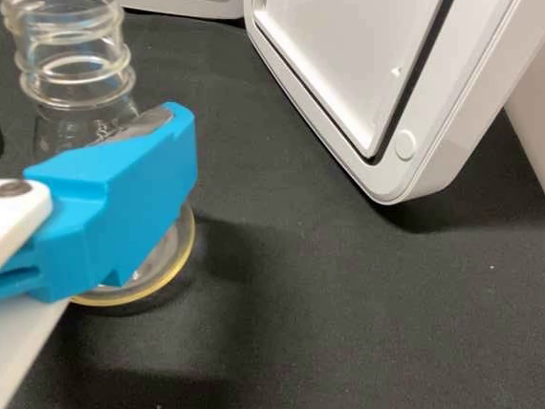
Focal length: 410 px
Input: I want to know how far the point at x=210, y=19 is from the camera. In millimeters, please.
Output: 427 millimeters
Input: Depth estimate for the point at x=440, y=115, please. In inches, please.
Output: 7.7 inches
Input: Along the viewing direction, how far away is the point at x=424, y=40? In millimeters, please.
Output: 196 millimeters
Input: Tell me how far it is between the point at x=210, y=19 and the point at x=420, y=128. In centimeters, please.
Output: 30.1 centimeters
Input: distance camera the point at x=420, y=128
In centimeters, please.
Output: 20.7 centimeters
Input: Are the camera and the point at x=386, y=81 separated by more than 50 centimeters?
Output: No
